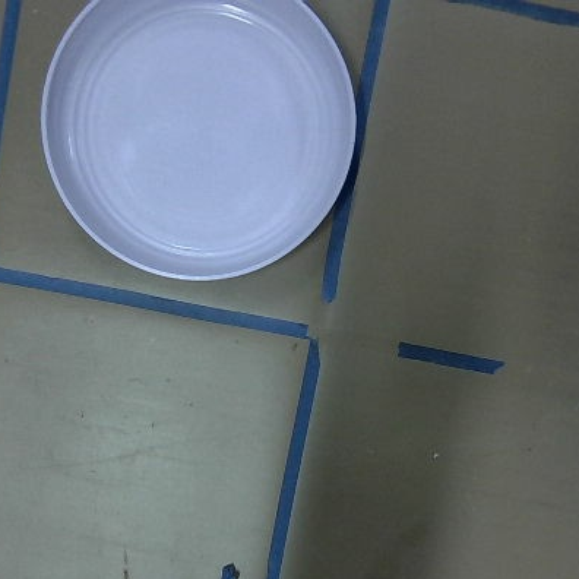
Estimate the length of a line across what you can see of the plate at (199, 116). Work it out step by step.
Actual span: about 19.9 cm
Opposite edges: (43, 139), (353, 139)
Span in pixels = 353 - 43 = 310 px
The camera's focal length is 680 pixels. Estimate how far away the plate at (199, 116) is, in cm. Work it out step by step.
Depth = focal length * actual span / span in pixels = 680 * 19.9 / 310 = 43.7 cm
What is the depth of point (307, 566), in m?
0.48
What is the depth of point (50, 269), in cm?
46.2
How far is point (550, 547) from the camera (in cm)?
48.2
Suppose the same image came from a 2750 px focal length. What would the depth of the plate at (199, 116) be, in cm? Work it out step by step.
Depth = focal length * actual span / span in pixels = 2750 * 19.9 / 310 = 176.5 cm
